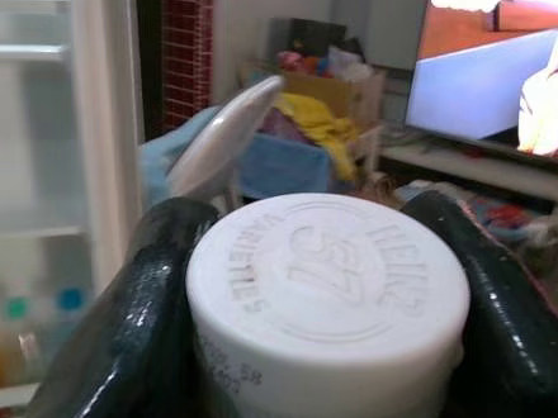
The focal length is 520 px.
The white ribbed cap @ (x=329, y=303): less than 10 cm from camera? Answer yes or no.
yes
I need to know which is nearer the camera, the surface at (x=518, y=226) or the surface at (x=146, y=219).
the surface at (x=146, y=219)
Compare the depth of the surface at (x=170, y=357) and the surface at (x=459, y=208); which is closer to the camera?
the surface at (x=170, y=357)
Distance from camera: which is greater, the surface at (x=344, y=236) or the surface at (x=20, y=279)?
the surface at (x=20, y=279)
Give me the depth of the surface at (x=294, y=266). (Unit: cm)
about 6.8 cm
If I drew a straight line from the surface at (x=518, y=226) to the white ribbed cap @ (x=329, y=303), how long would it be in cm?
about 169.8 cm
